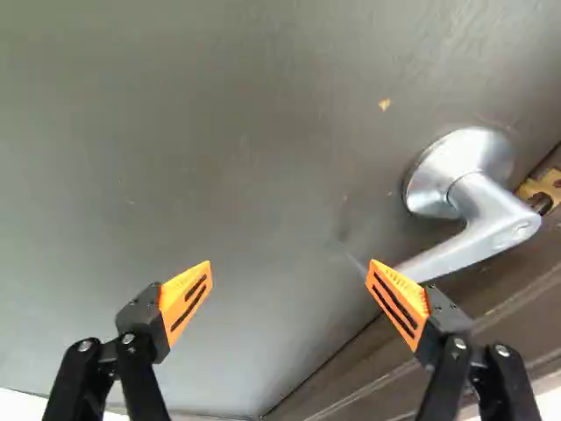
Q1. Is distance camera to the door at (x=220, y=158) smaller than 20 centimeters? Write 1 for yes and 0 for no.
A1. 1

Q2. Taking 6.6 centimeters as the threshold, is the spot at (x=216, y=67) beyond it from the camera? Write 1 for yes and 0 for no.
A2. 1

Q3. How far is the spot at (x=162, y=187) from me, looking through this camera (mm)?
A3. 155 millimeters.

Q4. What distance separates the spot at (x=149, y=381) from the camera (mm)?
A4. 87 millimeters.

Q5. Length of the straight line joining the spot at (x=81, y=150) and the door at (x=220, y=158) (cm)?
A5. 9.4 centimeters.

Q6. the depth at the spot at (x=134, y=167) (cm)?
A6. 14.7 centimeters.

